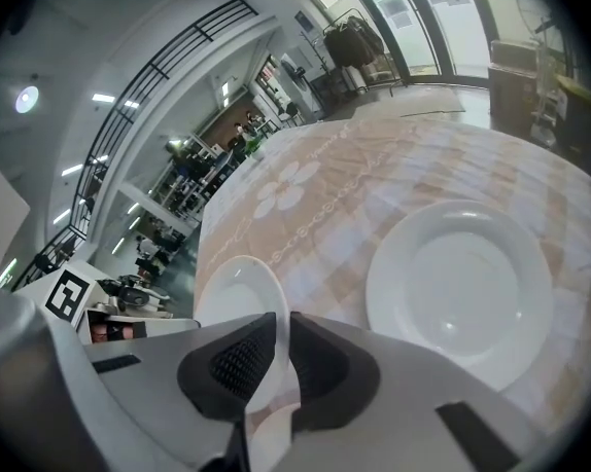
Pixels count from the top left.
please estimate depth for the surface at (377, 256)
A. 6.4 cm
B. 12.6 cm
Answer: B
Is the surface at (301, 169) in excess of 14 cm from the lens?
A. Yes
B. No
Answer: A
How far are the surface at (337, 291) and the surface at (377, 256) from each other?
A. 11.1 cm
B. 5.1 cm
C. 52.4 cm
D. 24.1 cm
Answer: B
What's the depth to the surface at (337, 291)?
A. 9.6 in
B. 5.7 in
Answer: B
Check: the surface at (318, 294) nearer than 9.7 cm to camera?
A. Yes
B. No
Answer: B
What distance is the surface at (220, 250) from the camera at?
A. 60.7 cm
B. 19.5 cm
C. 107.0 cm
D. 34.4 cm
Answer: D
